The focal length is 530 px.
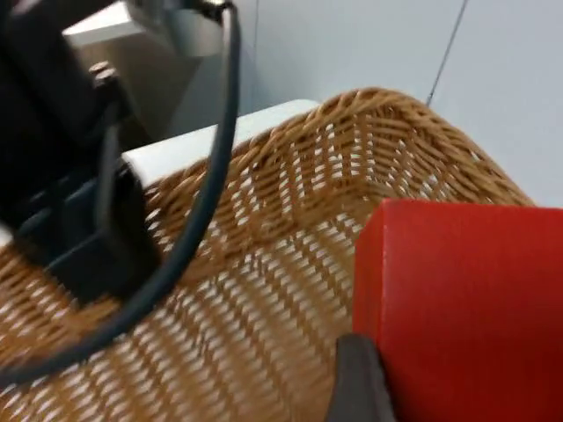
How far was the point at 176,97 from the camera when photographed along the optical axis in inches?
49.48

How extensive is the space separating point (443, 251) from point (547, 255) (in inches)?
0.80

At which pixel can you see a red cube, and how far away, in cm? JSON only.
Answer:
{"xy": [465, 299], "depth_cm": 10.6}

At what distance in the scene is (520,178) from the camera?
0.58 meters

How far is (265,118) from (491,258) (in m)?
0.70

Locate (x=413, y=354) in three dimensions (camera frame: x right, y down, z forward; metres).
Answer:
(0.025, 0.024, 0.102)

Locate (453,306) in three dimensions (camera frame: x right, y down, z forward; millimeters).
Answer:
(34, 16, 105)

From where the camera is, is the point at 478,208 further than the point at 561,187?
No

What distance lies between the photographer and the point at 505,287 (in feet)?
0.35

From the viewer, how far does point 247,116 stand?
2.584 ft

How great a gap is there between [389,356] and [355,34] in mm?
706

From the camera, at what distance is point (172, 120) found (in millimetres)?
1330

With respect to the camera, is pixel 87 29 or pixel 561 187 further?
pixel 87 29

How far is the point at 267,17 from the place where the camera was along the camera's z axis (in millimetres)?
924

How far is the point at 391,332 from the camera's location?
0.10 m

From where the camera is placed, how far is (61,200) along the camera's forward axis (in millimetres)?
216

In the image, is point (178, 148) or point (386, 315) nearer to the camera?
point (386, 315)

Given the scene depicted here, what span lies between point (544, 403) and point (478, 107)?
0.56 metres
